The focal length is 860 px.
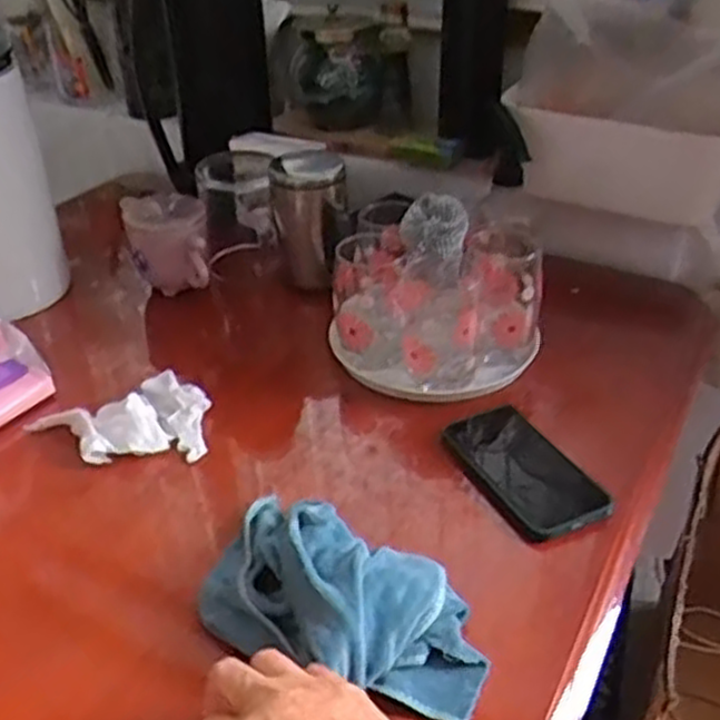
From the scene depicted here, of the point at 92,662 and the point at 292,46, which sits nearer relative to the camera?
the point at 92,662

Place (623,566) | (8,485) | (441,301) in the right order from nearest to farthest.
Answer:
(623,566) < (8,485) < (441,301)

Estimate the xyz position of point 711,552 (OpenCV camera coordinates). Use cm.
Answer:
(33.7, 18.5, 81.3)

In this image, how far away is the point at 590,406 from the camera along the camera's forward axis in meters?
0.795

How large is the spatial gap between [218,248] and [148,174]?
0.238 metres

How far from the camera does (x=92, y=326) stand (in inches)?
36.47

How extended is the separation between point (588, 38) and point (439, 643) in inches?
23.05

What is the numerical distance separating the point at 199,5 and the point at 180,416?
18.23 inches

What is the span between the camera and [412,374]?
72.2 centimetres

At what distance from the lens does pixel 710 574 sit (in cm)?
82.5

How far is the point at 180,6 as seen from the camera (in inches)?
35.87

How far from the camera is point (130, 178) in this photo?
1.167 metres

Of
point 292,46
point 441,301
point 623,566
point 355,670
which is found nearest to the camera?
point 355,670

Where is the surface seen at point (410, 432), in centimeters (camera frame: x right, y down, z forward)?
(4.4, 6.4, 76.2)

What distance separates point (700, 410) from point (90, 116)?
0.852m

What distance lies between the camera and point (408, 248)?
71.3 centimetres

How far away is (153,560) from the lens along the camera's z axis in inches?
23.75

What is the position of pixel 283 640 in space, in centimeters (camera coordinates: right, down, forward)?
(-4.5, 16.3, 49.6)

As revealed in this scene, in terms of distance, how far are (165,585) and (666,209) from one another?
0.607m

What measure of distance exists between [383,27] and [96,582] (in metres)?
0.692

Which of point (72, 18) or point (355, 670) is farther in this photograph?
point (72, 18)

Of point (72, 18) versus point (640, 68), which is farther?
point (72, 18)

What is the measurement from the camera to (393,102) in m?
1.063
